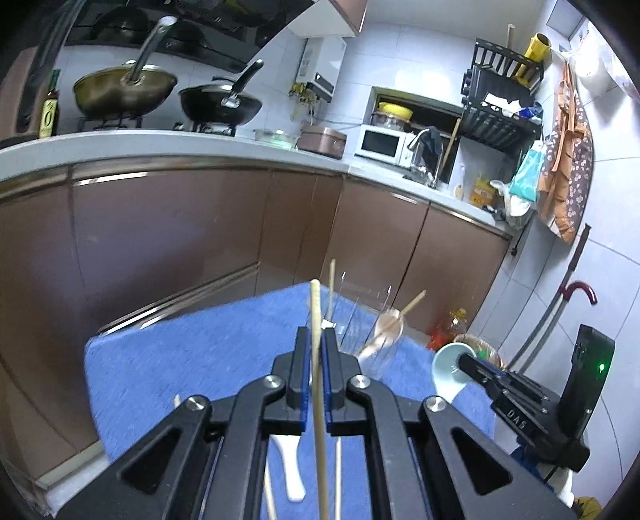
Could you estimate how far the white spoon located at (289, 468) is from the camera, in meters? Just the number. 0.225
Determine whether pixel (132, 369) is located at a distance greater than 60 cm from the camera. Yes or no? no
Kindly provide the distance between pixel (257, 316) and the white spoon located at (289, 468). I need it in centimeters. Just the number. 31.8
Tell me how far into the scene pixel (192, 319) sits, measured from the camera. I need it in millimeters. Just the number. 426
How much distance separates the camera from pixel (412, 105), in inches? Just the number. 57.3
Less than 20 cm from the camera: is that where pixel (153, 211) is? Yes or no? no
